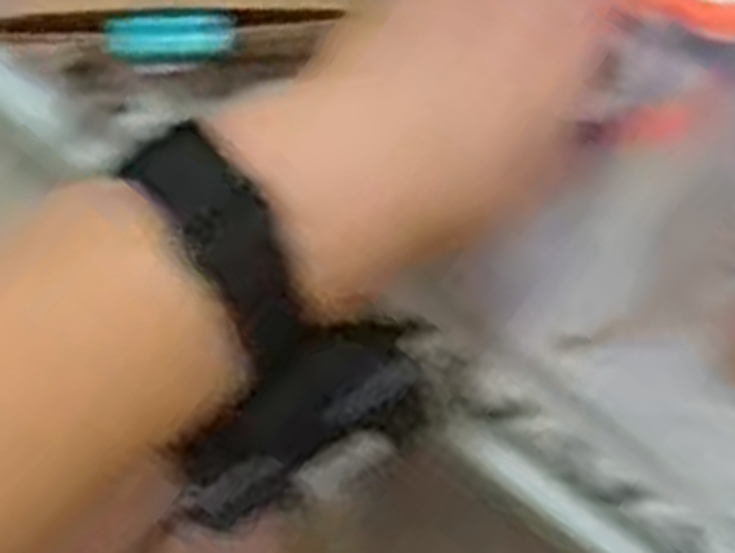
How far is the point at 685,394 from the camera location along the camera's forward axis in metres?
0.479

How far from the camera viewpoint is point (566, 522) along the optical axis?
486 mm

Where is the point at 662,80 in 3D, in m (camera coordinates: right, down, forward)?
(0.100, -0.066, 0.514)

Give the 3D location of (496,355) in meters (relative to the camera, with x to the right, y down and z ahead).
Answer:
(0.041, 0.025, 0.491)

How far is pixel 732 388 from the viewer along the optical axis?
0.475m

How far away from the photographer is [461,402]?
49.0 centimetres

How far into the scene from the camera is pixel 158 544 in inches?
16.37

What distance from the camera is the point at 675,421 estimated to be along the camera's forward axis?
0.478 meters

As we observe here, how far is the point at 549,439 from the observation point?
19.10 inches

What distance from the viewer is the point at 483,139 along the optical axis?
433 millimetres

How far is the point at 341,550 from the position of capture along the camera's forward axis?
0.809 metres
